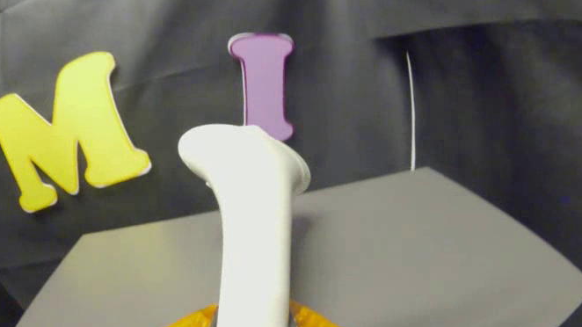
I want the one farther from the camera, the spot at pixel (196, 33) or the plain grey counter @ (440, 268).
The spot at pixel (196, 33).

Where along the depth axis is the spot at pixel (150, 186), counting from the camera? (Unit: metres)
~0.543 m.

What's the distance from my viewpoint to the spot at pixel (284, 32)? (Unit: metres)
~0.521 m.

What's the camera's distance to the spot at pixel (383, 134)? (Unit: metres)
~0.591 m.

Tell which is farther away: the spot at pixel (194, 48) or the spot at pixel (436, 275).
The spot at pixel (194, 48).

depth of the spot at pixel (133, 27)
(Unit: metres)
~0.438 m.

Measure the plain grey counter @ (440, 268) to the spot at pixel (194, 48), straight line. (Unit: metres)
~0.553 m.

